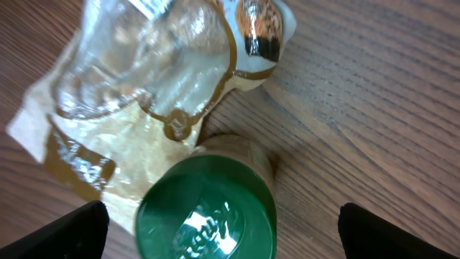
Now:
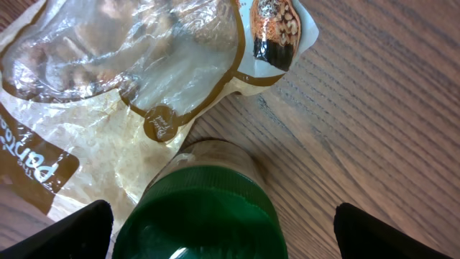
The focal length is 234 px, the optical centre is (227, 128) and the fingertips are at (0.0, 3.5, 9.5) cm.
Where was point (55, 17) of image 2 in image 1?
[85, 52]
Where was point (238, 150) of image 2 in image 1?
[243, 140]
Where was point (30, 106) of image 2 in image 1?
[75, 124]
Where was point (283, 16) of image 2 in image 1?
[266, 13]
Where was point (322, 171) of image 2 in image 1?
[333, 152]
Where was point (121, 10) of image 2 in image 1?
[130, 36]
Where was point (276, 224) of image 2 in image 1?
[266, 201]
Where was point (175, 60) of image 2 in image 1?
[180, 68]
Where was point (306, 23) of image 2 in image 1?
[285, 15]
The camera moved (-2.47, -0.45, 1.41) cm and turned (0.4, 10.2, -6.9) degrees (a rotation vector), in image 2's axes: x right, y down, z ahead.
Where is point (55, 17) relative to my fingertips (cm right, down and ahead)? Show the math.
In image 1: (85, 52)
Lens distortion: small
Corrected for the turn = (85, 52) rotated by (-0.4, -10.2, 6.9) degrees = (33, 22)
Disparity in x = 33 - 55 = -22 px
Pixels from centre = 33 - 227 = -194 px
Depth = (focal length × move right - pixels from centre × move ahead) / disparity = (234 × (-2.47) - (-194) × 1.41) / (-22) = (-577.98 - (-273.54)) / (-22) = -304.44 / (-22) = 13.8 cm
Right of the camera ≈ -10.3 cm
Down from the camera ≈ -6.6 cm
Offset = (right, down, depth) - fingertips = (-10.3, -6.6, 13.8) - (0.0, 3.5, 9.5) = (-10.3, -10.1, 4.3) cm
Would closing now pinch that exact spot? no
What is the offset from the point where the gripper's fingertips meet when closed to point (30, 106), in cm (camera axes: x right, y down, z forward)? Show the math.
In image 1: (75, 124)
Lens distortion: small
Corrected for the turn = (75, 124) rotated by (-0.4, -10.2, 6.9) degrees = (9, 101)
Disparity in x = 9 - 30 = -21 px
Pixels from centre = 9 - 227 = -218 px
Depth = (focal length × move right - pixels from centre × move ahead) / disparity = (234 × (-2.47) - (-218) × 1.41) / (-21) = (-577.98 - (-307.38)) / (-21) = -270.6 / (-21) = 12.9 cm
Right of the camera = (x - centre x) × depth / focal length = (30 - 227) × 12.9 / 234 = -10.9 cm
Down from the camera = (y - centre y) × depth / focal length = (106 - 128) × 12.9 / 234 = -1.2 cm
Offset = (right, down, depth) - fingertips = (-10.9, -1.2, 12.9) - (0.0, 3.5, 9.5) = (-10.9, -4.7, 3.4) cm
Would closing now pinch that exact spot? no
